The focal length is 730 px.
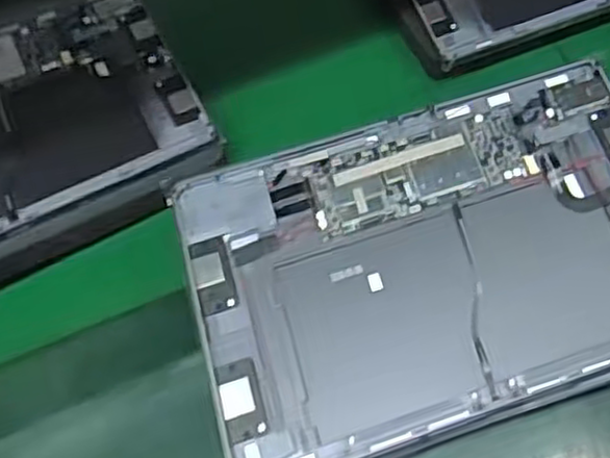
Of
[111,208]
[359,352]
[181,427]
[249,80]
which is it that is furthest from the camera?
[249,80]

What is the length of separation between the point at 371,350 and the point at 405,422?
0.128 ft

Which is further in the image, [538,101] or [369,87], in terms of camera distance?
[369,87]

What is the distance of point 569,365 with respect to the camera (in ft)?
1.15

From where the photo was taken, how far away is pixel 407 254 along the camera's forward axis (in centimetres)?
38.5

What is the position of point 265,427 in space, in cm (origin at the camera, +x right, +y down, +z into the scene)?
(-1.7, 9.3, 36.4)

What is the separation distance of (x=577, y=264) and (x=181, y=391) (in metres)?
0.23

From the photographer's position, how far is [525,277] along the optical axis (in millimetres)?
373

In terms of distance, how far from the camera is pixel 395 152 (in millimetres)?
406

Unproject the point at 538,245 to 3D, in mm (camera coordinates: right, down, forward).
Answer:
(124, 9, 378)

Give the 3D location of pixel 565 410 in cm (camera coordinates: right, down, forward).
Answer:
(13.9, 9.7, 38.4)

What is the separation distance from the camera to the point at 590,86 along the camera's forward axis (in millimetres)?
401

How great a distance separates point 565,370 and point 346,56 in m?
0.27

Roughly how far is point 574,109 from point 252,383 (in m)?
0.23

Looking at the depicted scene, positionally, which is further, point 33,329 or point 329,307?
point 33,329

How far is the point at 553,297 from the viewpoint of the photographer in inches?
14.45

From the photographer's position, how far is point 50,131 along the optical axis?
0.50 metres

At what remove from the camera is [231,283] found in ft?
1.29

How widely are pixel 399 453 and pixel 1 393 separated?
0.24m

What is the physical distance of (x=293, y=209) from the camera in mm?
404

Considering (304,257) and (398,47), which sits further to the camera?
(398,47)

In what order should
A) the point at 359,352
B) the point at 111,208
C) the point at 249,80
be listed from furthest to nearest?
the point at 249,80 → the point at 111,208 → the point at 359,352

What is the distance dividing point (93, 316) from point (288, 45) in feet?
0.75
